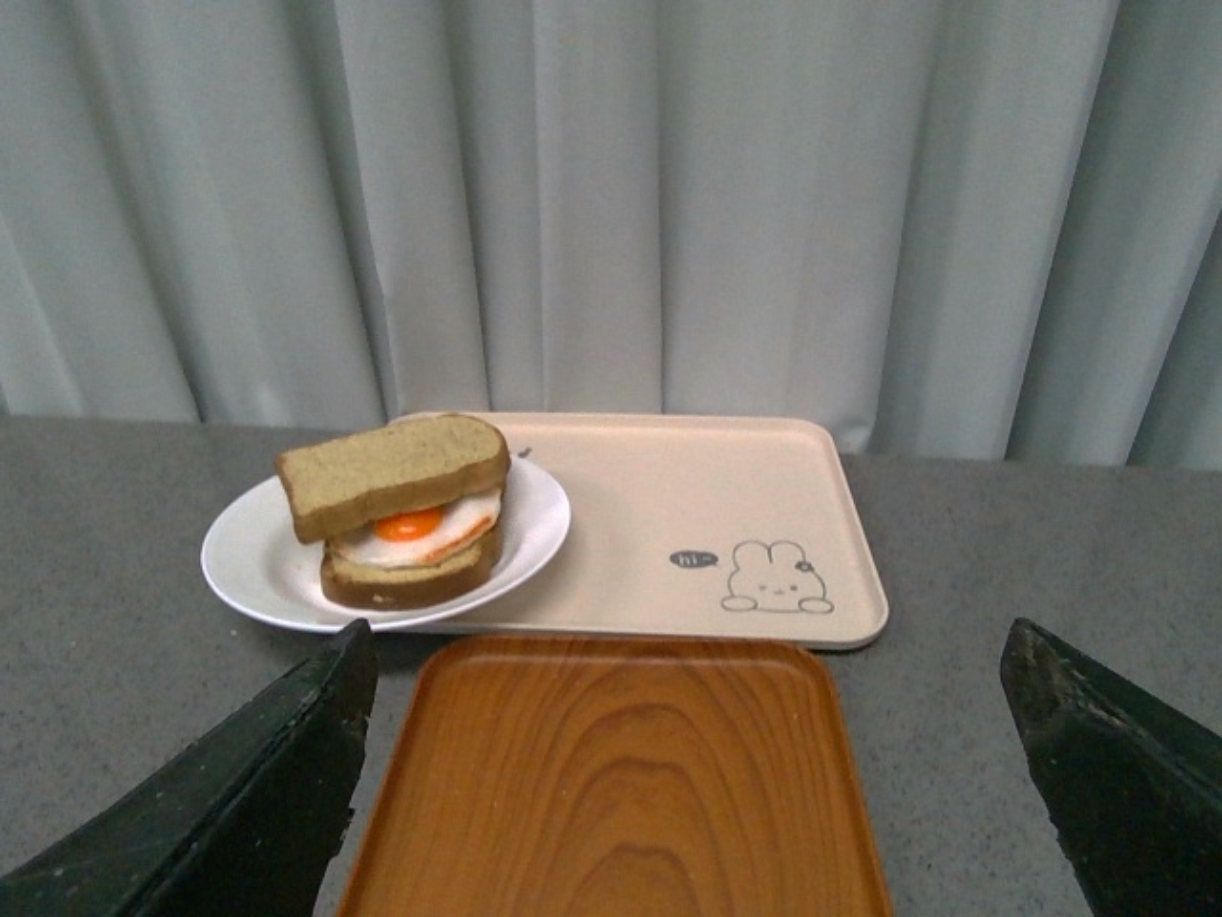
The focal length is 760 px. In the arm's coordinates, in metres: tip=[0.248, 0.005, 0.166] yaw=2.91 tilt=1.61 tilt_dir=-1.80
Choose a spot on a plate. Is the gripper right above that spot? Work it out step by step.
Plate: pixel (260, 572)
Spot straight below the gripper: below the picture
Offset right in the picture ≈ -0.234 m
Offset up in the picture ≈ 0.303 m
Picture right, in the arm's axes = (cos(yaw), sin(yaw)) = (cos(2.91), sin(2.91)) = (-0.973, 0.230)
Picture up, in the arm's axes = (-sin(yaw), cos(yaw)) = (-0.230, -0.973)
Move = offset right × picture right + offset up × picture up = -0.234 × (-0.973, 0.230) + 0.303 × (-0.230, -0.973) = (0.158, -0.349) m
New position = tip + move = (0.248, 0.005) + (0.158, -0.349) = (0.406, -0.344) m
Length of the move = √(0.158² + (-0.349)²) = 0.383 m
Lined up (within 0.02 m)? 0.383 ≥ 0.02, so no
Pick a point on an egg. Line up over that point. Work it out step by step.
Egg: pixel (409, 539)
Spot straight below the gripper: below the picture
Offset right in the picture ≈ -0.140 m
Offset up in the picture ≈ 0.312 m
Picture right, in the arm's axes = (cos(yaw), sin(yaw)) = (cos(2.91), sin(2.91)) = (-0.973, 0.230)
Picture up, in the arm's axes = (-sin(yaw), cos(yaw)) = (-0.230, -0.973)
Move = offset right × picture right + offset up × picture up = -0.140 × (-0.973, 0.230) + 0.312 × (-0.230, -0.973) = (0.064, -0.336) m
New position = tip + move = (0.248, 0.005) + (0.064, -0.336) = (0.312, -0.331) m
Length of the move = √(0.064² + (-0.336)²) = 0.342 m
Lined up before the move (within 0.02 m)? 0.342 ≥ 0.02, so no
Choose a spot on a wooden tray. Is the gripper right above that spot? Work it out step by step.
Wooden tray: pixel (575, 774)
Spot straight below the gripper: below the picture
Offset right in the picture ≈ -0.034 m
Offset up in the picture ≈ 0.176 m
Picture right, in the arm's axes = (cos(yaw), sin(yaw)) = (cos(2.91), sin(2.91)) = (-0.973, 0.230)
Picture up, in the arm's axes = (-sin(yaw), cos(yaw)) = (-0.230, -0.973)
Move = offset right × picture right + offset up × picture up = -0.034 × (-0.973, 0.230) + 0.176 × (-0.230, -0.973) = (-0.007, -0.179) m
New position = tip + move = (0.248, 0.005) + (-0.007, -0.179) = (0.241, -0.174) m
Length of the move = √((-0.007)² + (-0.179)²) = 0.179 m
Lined up (within 0.02 m)? 0.179 ≥ 0.02, so no
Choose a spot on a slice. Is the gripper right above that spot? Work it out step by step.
Slice: pixel (350, 583)
Spot straight below the gripper: below the picture
Offset right in the picture ≈ -0.169 m
Offset up in the picture ≈ 0.282 m
Picture right, in the arm's axes = (cos(yaw), sin(yaw)) = (cos(2.91), sin(2.91)) = (-0.973, 0.230)
Picture up, in the arm's axes = (-sin(yaw), cos(yaw)) = (-0.230, -0.973)
Move = offset right × picture right + offset up × picture up = -0.169 × (-0.973, 0.230) + 0.282 × (-0.230, -0.973) = (0.100, -0.313) m
New position = tip + move = (0.248, 0.005) + (0.100, -0.313) = (0.348, -0.308) m
Length of the move = √(0.100² + (-0.313)²) = 0.329 m
Lined up (within 0.02 m)? 0.329 ≥ 0.02, so no
